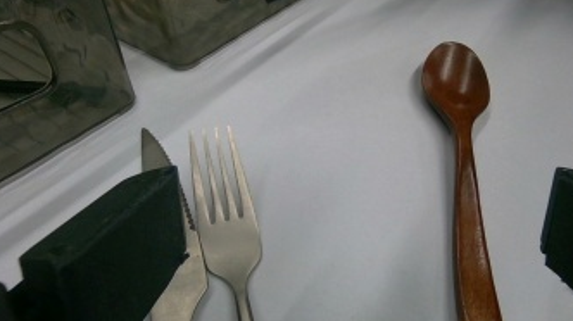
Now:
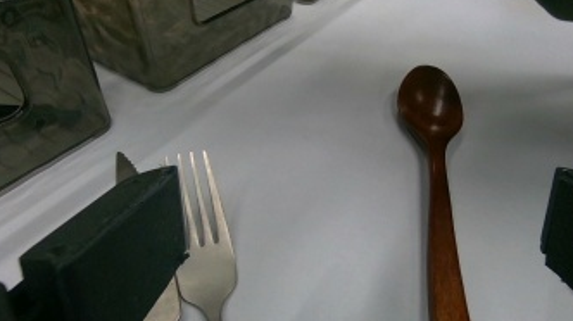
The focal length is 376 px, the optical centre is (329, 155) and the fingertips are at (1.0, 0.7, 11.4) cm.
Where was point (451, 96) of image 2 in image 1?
[478, 74]
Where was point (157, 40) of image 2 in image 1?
[179, 17]
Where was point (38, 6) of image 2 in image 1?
out of view
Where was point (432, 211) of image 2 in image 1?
[458, 189]
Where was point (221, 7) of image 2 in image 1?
out of view
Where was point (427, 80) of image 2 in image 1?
[452, 57]
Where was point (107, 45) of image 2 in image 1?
[130, 22]
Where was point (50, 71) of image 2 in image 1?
[76, 48]
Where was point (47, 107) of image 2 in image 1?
[72, 84]
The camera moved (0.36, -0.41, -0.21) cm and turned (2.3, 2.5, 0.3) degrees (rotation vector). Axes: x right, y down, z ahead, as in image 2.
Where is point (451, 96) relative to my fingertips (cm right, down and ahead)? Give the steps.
In image 1: (478, 74)
Lens distortion: small
Corrected for the turn = (478, 74) rotated by (-2.3, -2.5, -0.3) degrees = (458, 90)
Disparity in x = 458 − 451 = 7 px, too small to triangulate
Estimated depth ≈ 23.4 cm
Right of the camera = (x − centre x) × depth ÷ focal length = (451 − 329) × 23.4 ÷ 376 = 7.6 cm
Down from the camera = (y − centre y) × depth ÷ focal length = (96 − 155) × 23.4 ÷ 376 = -3.7 cm
From the fingertips = (right, down, depth) − fingertips = (7.6, -3.7, 23.4) − (1.0, 0.7, 11.4) = (6.6, -4.4, 12.0) cm
If I closed now, would that point be between the fingertips? no
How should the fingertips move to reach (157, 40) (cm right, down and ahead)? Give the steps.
In image 1: (179, 17)
Lens distortion: small
Corrected for the turn = (179, 17) rotated by (-2.3, -2.5, -0.3) degrees = (161, 32)
Disparity in y = 32 − 40 = -8 px, too small to triangulate
Estimated depth ≈ 20.8 cm
Right of the camera = (x − centre x) × depth ÷ focal length = (157 − 329) × 20.8 ÷ 376 = -9.5 cm
Down from the camera = (y − centre y) × depth ÷ focal length = (40 − 155) × 20.8 ÷ 376 = -6.4 cm
From the fingertips = (right, down, depth) − fingertips = (-9.5, -6.4, 20.8) − (1.0, 0.7, 11.4) = (-10.5, -7.1, 9.4) cm
If I closed now, would that point be between the fingertips? no
